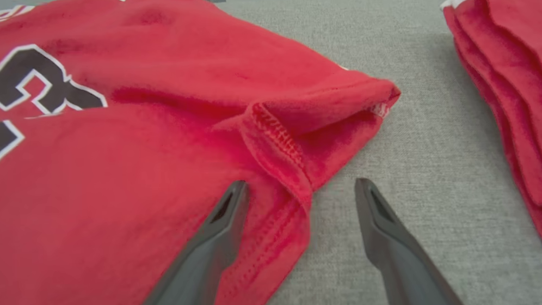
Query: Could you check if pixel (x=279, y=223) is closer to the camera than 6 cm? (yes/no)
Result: no
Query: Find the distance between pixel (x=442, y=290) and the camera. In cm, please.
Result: 6.0 cm
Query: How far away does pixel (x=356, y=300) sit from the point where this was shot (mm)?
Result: 93 mm
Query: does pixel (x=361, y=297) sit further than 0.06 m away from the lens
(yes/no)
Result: yes
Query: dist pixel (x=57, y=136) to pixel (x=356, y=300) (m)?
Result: 0.153 m
